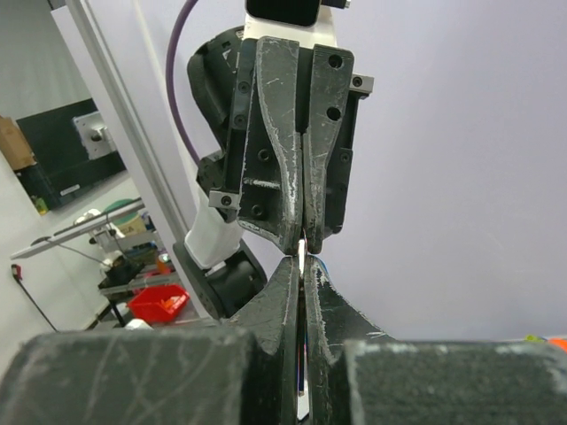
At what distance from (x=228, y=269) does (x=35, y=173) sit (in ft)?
9.048

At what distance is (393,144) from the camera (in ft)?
2.356

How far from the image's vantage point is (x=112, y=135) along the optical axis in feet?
2.769

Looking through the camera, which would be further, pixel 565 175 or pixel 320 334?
pixel 565 175

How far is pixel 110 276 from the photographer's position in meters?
1.705

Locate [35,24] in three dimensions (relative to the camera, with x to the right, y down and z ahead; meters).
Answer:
(-1.986, -1.512, 3.199)

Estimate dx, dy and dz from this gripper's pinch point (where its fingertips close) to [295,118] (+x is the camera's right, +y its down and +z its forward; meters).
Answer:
(-0.001, -0.074, 0.040)

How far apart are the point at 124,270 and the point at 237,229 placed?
1.388 m

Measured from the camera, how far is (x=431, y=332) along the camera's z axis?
861mm

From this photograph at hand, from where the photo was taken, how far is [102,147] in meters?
1.124

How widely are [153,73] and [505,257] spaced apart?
0.777 meters

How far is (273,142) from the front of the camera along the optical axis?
17.5 cm

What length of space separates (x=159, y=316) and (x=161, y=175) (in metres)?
0.684

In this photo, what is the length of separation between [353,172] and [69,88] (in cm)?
341.6

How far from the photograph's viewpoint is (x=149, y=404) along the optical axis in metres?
0.030

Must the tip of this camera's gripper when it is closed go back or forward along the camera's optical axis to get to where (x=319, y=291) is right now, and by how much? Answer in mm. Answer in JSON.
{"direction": "back", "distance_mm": 45}

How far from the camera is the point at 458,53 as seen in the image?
2.059 feet

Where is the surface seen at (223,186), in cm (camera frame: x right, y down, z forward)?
(-3.5, -1.5, 22.8)

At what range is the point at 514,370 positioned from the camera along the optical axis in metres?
0.030

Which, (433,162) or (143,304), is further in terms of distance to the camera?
(143,304)

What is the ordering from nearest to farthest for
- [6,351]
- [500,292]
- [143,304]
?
[500,292] < [143,304] < [6,351]

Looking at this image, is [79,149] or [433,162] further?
[79,149]

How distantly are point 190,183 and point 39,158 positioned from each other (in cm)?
51.5

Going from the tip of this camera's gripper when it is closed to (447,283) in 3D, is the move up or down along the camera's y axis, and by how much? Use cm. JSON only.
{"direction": "down", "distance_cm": 12.4}

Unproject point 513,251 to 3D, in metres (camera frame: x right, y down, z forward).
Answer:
(0.457, 0.078, 0.735)

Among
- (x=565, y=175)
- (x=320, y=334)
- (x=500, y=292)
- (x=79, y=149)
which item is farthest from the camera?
(x=79, y=149)

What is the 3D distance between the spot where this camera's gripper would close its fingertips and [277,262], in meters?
0.747
